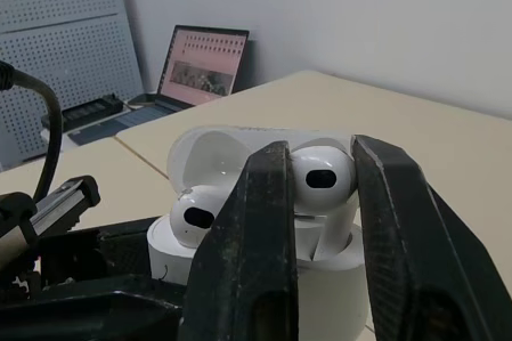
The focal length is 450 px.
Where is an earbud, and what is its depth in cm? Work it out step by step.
Position in the image: (324, 172)
Edge pixels: (321, 146), (327, 212)
Span in pixels = sqrt((327 - 321)**2 + (212 - 146)**2) = 66 px
Physical span ~ 1.4 cm
Distance from the camera = focal length * physical span / span in pixels = 450 * 1.4 / 66 = 9.5 cm
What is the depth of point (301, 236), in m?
0.10
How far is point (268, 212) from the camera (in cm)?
7.0
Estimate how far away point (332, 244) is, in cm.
10.5
